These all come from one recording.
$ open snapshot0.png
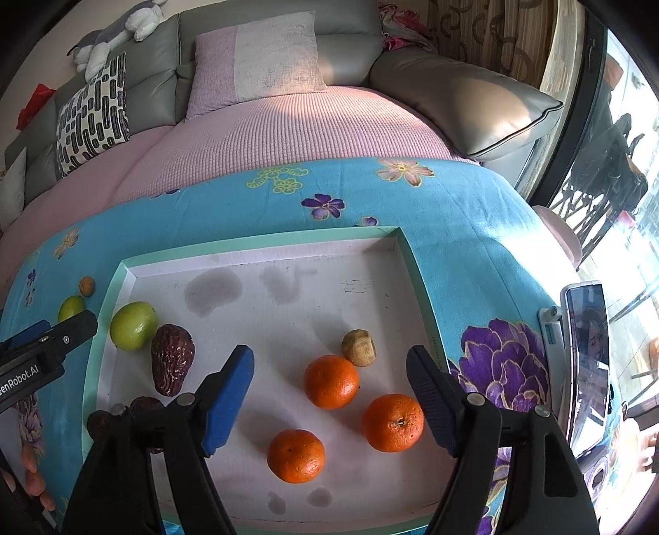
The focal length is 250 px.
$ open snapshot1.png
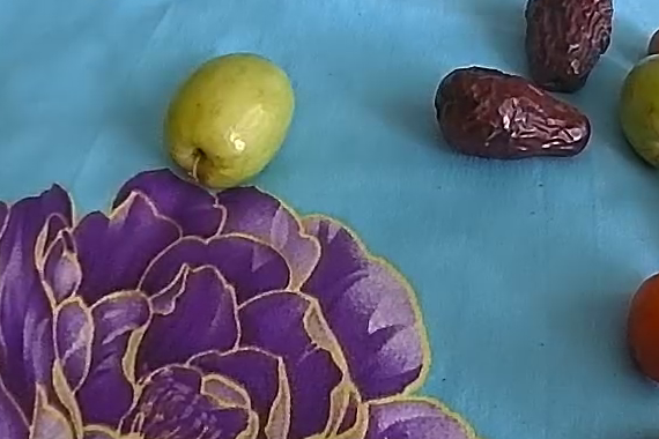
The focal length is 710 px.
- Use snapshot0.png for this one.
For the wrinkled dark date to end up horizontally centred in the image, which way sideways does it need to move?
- right
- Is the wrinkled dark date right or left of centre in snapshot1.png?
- right
